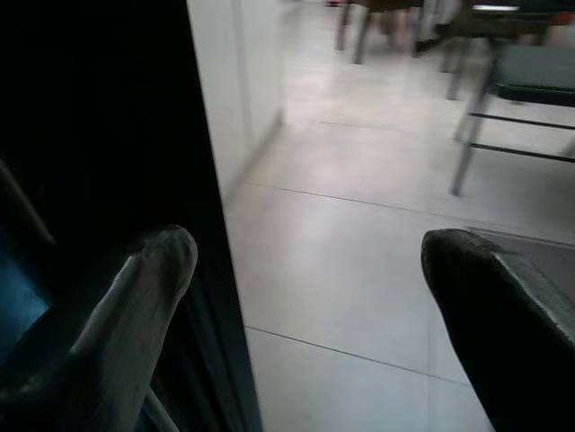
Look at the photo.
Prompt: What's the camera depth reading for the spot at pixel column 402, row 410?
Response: Seen from the camera, the spot at pixel column 402, row 410 lies at a depth of 78.2 cm.

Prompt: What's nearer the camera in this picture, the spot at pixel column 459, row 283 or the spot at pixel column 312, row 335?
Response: Looking at the spot at pixel column 459, row 283 and the spot at pixel column 312, row 335, the camera sits closer to the spot at pixel column 459, row 283.

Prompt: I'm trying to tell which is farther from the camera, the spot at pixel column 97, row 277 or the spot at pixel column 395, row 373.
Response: Of the spot at pixel column 97, row 277 and the spot at pixel column 395, row 373, the one sitting further away is the spot at pixel column 395, row 373.

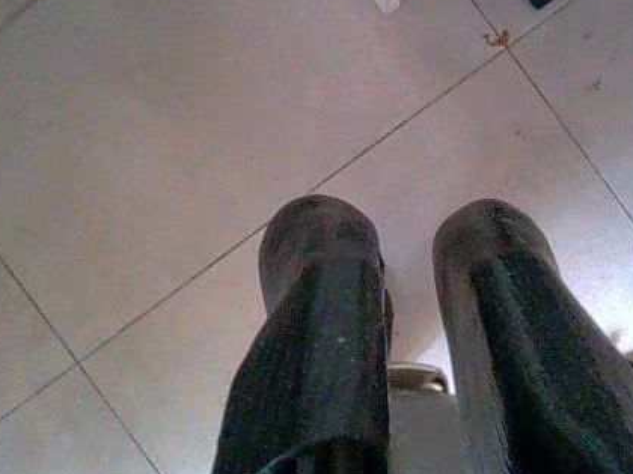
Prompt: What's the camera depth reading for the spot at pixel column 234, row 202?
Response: Seen from the camera, the spot at pixel column 234, row 202 lies at a depth of 68.9 cm.

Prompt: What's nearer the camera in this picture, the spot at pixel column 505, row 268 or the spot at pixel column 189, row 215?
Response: Looking at the spot at pixel column 505, row 268 and the spot at pixel column 189, row 215, the camera sits closer to the spot at pixel column 505, row 268.

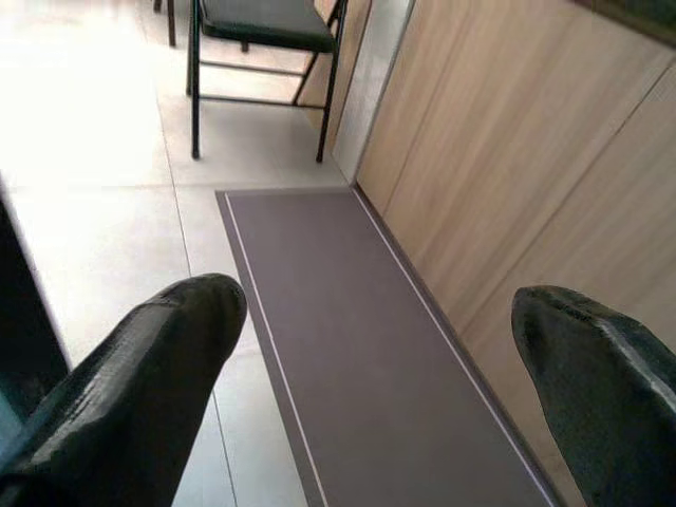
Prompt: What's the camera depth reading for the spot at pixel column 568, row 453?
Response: Seen from the camera, the spot at pixel column 568, row 453 lies at a depth of 8.2 cm.

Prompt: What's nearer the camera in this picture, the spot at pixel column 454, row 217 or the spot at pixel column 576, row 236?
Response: Looking at the spot at pixel column 454, row 217 and the spot at pixel column 576, row 236, the camera sits closer to the spot at pixel column 576, row 236.

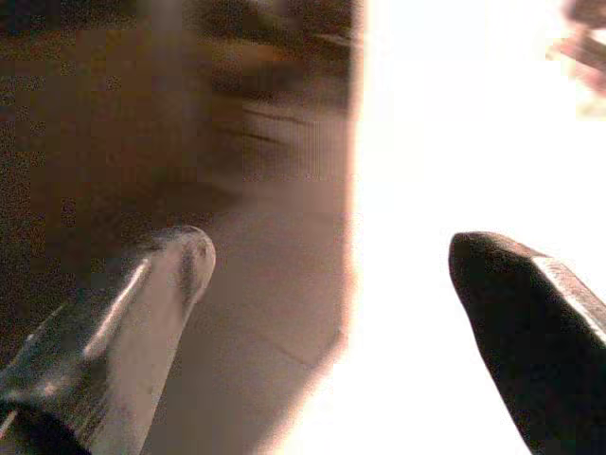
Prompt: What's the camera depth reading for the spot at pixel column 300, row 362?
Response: Seen from the camera, the spot at pixel column 300, row 362 lies at a depth of 88.2 cm.

